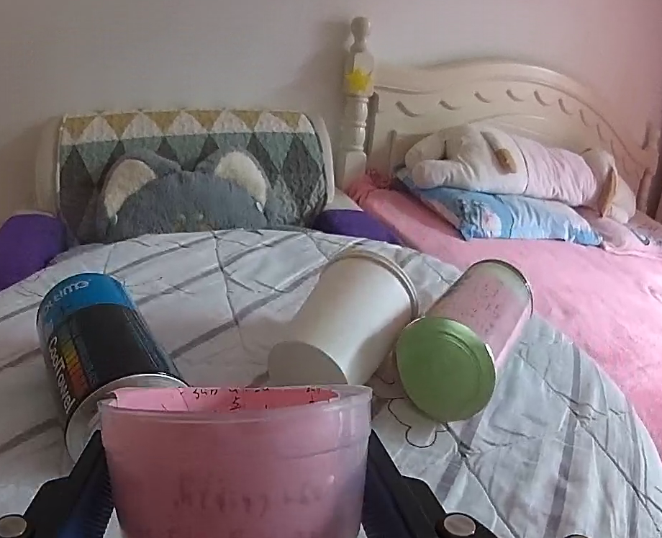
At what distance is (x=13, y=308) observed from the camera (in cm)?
28.9

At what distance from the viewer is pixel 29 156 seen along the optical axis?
1.02m

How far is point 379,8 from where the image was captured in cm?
121.1

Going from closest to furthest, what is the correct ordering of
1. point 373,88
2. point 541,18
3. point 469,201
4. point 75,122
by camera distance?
point 75,122 < point 469,201 < point 373,88 < point 541,18

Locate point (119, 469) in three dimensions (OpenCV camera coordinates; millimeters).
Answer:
(-42, 41, 77)

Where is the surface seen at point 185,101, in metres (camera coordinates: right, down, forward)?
(-0.384, -0.481, 1.136)

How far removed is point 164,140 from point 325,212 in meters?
0.43

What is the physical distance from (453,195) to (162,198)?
2.430 feet

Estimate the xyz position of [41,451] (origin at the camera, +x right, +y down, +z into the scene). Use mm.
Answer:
(-145, 93, 177)

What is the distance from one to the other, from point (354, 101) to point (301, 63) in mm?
186

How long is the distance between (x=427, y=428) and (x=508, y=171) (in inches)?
45.67

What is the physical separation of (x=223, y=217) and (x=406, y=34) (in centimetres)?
87.6

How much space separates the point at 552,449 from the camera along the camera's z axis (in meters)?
0.24

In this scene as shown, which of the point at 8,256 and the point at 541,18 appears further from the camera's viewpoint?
the point at 541,18

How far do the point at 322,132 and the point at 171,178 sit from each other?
46.1 centimetres

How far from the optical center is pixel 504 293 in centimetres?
29.1

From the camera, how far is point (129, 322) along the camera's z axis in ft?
0.67

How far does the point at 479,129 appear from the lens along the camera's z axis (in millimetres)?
1268

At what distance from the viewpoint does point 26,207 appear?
36.02 inches

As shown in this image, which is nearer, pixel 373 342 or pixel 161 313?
pixel 373 342

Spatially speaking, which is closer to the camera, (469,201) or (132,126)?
(132,126)

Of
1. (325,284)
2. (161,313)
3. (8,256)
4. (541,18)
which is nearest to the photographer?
(325,284)

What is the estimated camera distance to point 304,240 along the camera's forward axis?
1.616 feet
